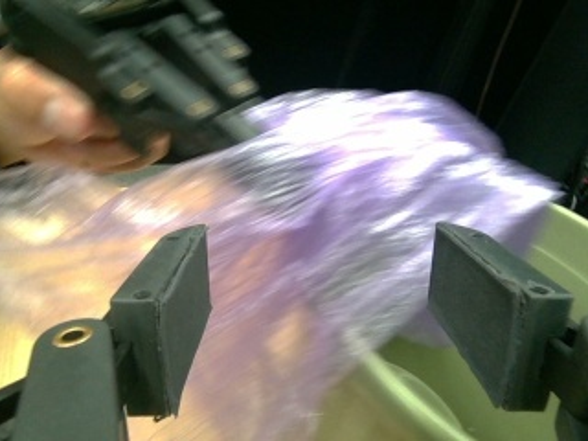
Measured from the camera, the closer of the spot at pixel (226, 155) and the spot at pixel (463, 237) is the spot at pixel (463, 237).
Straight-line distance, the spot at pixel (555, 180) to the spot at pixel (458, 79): 0.5 m.
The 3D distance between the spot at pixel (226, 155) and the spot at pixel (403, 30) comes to 1.4 m.
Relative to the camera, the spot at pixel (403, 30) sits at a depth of 1.4 m.
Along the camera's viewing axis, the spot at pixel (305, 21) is 1.3 m out.
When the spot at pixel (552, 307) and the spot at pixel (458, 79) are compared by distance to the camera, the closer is the spot at pixel (552, 307).
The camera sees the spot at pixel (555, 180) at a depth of 1.4 m.
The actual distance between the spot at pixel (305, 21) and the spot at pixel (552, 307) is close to 1.4 m.
